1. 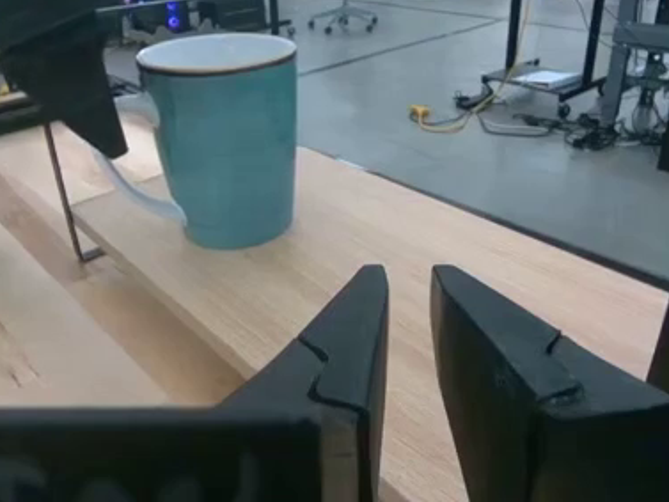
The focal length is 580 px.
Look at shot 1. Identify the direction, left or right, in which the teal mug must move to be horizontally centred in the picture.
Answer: Right.
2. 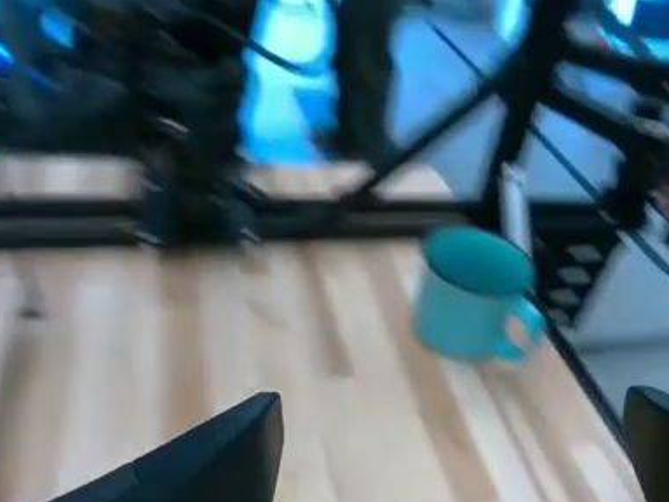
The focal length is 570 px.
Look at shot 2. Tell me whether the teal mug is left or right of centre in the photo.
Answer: Right.
